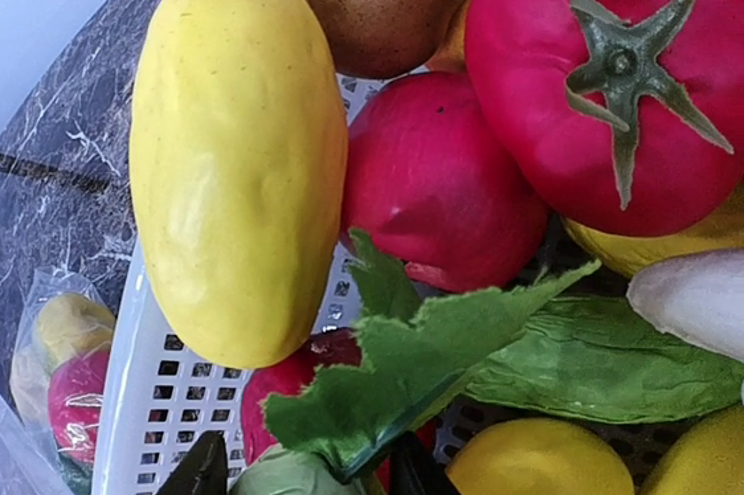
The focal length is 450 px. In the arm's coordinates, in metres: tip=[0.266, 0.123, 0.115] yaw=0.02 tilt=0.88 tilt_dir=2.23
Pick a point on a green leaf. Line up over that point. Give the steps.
Green leaf: at (354, 410)
Going straight down, the gripper lands at: (309, 453)
Offset right in the image ≈ 0.018 m
Offset up in the image ≈ 0.015 m
Image right, in the arm's axes = (cos(yaw), sin(yaw)) = (cos(0.02), sin(0.02)) = (1.000, 0.020)
Image up, in the arm's axes = (-sin(yaw), cos(yaw)) = (-0.020, 1.000)
Move = offset right * image right + offset up * image up = 0.018 * (1.000, 0.020) + 0.015 * (-0.020, 1.000) = (0.018, 0.015) m
Target = tip + move = (0.266, 0.123) + (0.018, 0.015) = (0.284, 0.138) m
Length of the move = sqrt(0.018^2 + 0.015^2) = 0.023 m
Lined up to begin with (within 0.02 m)? 0.023 >= 0.02, so no
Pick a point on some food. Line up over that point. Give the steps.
Food: at (238, 135)
Going straight down, the gripper lands at: (309, 453)
Offset right in the image ≈ -0.002 m
Offset up in the image ≈ 0.068 m
Image right, in the arm's axes = (cos(yaw), sin(yaw)) = (cos(0.02), sin(0.02)) = (1.000, 0.020)
Image up, in the arm's axes = (-sin(yaw), cos(yaw)) = (-0.020, 1.000)
Move = offset right * image right + offset up * image up = -0.002 * (1.000, 0.020) + 0.068 * (-0.020, 1.000) = (-0.003, 0.068) m
Target = tip + move = (0.266, 0.123) + (-0.003, 0.068) = (0.263, 0.191) m
Length of the move = sqrt((-0.003)^2 + 0.068^2) = 0.068 m
Lined up to begin with (within 0.02 m)? 0.068 >= 0.02, so no
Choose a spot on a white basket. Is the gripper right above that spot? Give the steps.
White basket: at (168, 395)
Going straight down, the gripper lands at: (309, 453)
Offset right in the image ≈ -0.084 m
Offset up in the image ≈ 0.002 m
Image right, in the arm's axes = (cos(yaw), sin(yaw)) = (cos(0.02), sin(0.02)) = (1.000, 0.020)
Image up, in the arm's axes = (-sin(yaw), cos(yaw)) = (-0.020, 1.000)
Move = offset right * image right + offset up * image up = -0.084 * (1.000, 0.020) + 0.002 * (-0.020, 1.000) = (-0.084, 0.000) m
Target = tip + move = (0.266, 0.123) + (-0.084, 0.000) = (0.182, 0.123) m
Length of the move = sqrt((-0.084)^2 + 0.000^2) = 0.084 m
Lined up (within 0.02 m)? 0.084 >= 0.02, so no
